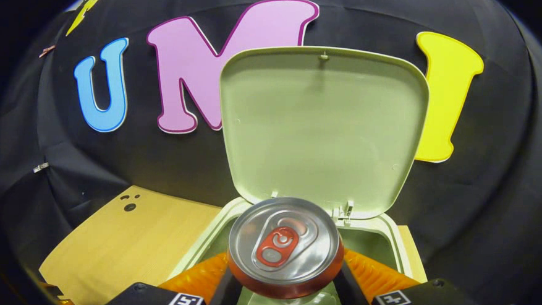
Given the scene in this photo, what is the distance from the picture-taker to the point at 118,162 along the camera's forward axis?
1.959ft

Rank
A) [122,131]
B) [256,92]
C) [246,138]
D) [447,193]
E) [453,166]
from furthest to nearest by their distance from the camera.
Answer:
[122,131]
[447,193]
[453,166]
[246,138]
[256,92]

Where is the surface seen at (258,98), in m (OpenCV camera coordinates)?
(-0.012, -0.056, 0.176)

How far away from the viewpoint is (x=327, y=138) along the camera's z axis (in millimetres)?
177

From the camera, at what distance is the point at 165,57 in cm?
32.0

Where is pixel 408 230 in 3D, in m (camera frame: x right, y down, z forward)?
(0.428, 0.269, 0.465)

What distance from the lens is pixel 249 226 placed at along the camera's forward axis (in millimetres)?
91

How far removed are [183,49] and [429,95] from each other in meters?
0.390

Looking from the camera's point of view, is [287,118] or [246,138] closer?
[287,118]

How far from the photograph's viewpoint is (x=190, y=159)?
0.477 metres

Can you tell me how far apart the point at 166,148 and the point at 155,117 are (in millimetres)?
102

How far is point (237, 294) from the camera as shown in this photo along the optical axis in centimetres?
8.4

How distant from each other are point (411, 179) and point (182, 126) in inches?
20.47

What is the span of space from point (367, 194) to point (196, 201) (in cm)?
59.1

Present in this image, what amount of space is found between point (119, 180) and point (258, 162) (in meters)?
0.865

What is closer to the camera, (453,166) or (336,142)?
(336,142)

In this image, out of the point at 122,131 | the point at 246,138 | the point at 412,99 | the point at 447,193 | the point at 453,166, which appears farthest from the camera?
the point at 122,131

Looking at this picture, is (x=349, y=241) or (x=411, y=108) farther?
(x=349, y=241)

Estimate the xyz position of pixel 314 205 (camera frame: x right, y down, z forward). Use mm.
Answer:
(22, 31, 98)

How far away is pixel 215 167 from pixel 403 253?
17.06 inches

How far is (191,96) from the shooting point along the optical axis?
361 mm

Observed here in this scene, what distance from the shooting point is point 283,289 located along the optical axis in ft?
0.220

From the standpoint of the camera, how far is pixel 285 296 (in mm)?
68
